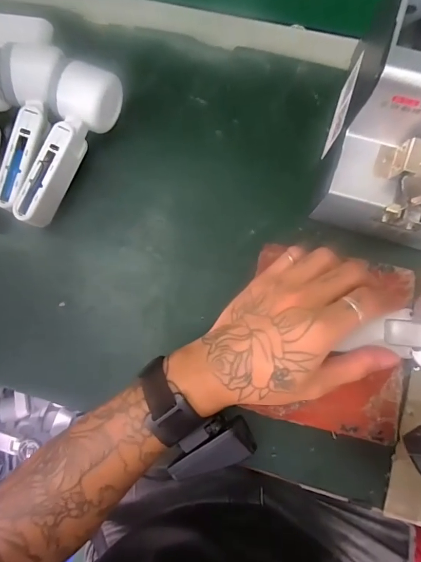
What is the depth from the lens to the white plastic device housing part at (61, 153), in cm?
37.7
